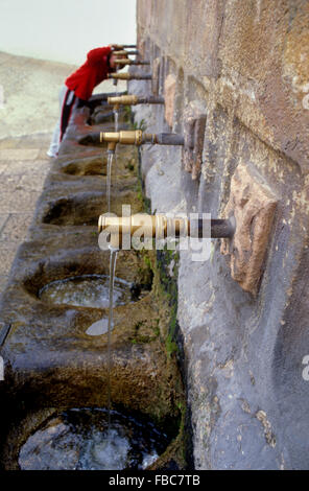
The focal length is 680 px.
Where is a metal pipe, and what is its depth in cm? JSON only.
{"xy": [164, 227], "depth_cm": 153.2}
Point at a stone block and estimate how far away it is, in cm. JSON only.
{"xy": [248, 227], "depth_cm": 146.2}
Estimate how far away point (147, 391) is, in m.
1.892
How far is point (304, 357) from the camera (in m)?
1.373
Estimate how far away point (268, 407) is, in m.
1.439
